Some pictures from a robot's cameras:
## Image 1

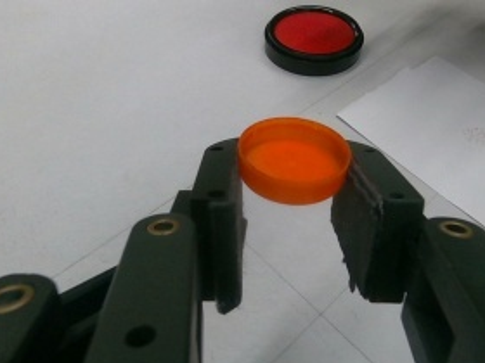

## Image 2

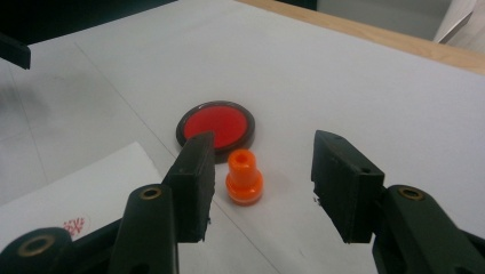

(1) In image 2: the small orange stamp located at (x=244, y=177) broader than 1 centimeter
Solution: Yes
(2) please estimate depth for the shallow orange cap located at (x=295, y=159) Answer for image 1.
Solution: 10.9 centimeters
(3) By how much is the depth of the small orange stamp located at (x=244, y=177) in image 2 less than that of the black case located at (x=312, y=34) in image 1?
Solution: 10.3 centimeters
